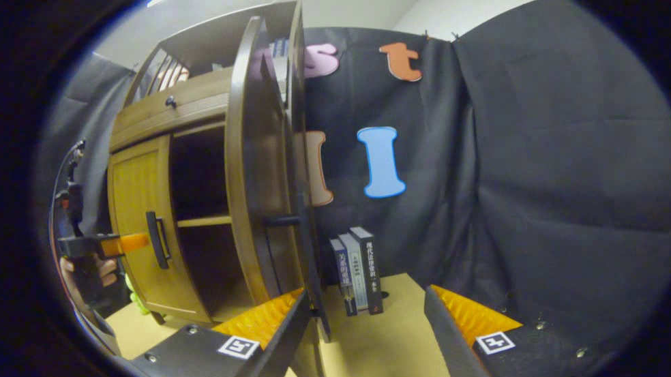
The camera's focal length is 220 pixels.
[request] Is it the spot at (528,204) or the spot at (485,56) that's farther from the camera?
[reply] the spot at (485,56)
[request] Is it the spot at (273,50) or the spot at (334,110) that's farther from the camera?
[reply] the spot at (334,110)
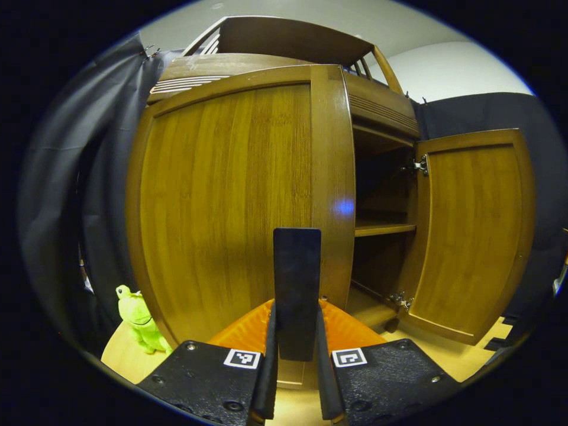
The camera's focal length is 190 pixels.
[request] Is it the spot at (419,317) or the spot at (333,144) that's farther from the camera?
[reply] the spot at (419,317)
[request] Is it the spot at (338,127) or the spot at (303,339) that's farther from the camera?
[reply] the spot at (338,127)
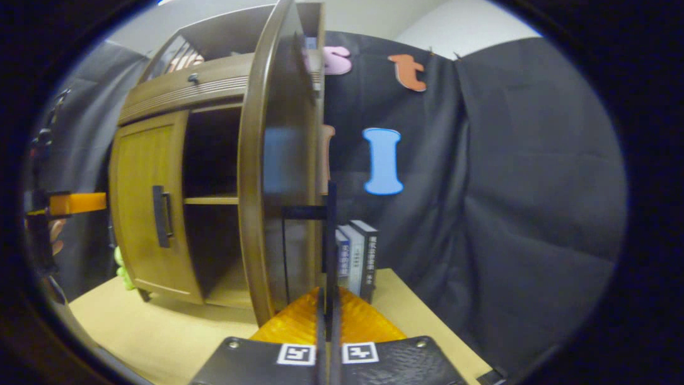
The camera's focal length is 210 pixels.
[request] Is it the spot at (391,236) or the spot at (180,273) that's farther from the camera?
[reply] the spot at (391,236)
